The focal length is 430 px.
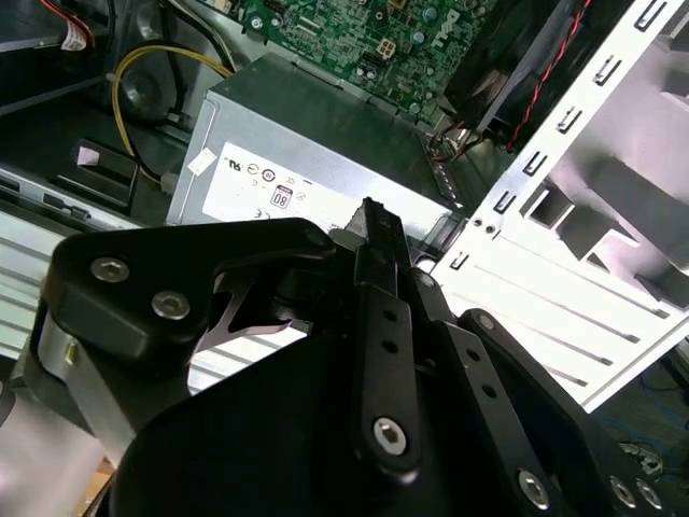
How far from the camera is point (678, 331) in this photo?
1.498 feet

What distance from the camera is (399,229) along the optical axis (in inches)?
5.83

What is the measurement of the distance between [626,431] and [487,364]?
85.26 inches

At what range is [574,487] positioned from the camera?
0.079m

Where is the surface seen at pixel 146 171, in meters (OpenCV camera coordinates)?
(-0.133, -0.057, 0.287)

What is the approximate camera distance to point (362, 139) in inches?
9.83

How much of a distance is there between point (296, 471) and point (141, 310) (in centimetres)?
3.6

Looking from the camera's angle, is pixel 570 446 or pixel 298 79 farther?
pixel 298 79

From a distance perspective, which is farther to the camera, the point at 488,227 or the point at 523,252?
the point at 523,252

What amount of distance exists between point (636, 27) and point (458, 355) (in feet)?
0.515

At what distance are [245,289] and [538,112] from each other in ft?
0.520

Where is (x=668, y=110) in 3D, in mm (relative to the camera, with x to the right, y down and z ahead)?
(256, -115, 332)

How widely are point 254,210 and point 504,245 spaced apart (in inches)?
10.82

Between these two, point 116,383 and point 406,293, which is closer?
point 116,383

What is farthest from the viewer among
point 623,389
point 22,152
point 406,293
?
point 623,389

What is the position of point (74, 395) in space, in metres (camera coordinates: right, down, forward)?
(-0.049, 0.026, 0.077)

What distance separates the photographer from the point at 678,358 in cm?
115.2

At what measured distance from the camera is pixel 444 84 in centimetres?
31.9

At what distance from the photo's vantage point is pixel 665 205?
0.934 feet

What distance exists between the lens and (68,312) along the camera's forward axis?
2.81 inches

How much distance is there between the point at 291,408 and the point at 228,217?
6.74 inches

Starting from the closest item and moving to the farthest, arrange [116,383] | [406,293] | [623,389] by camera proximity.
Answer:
[116,383] → [406,293] → [623,389]

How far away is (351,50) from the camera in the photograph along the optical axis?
30.9cm
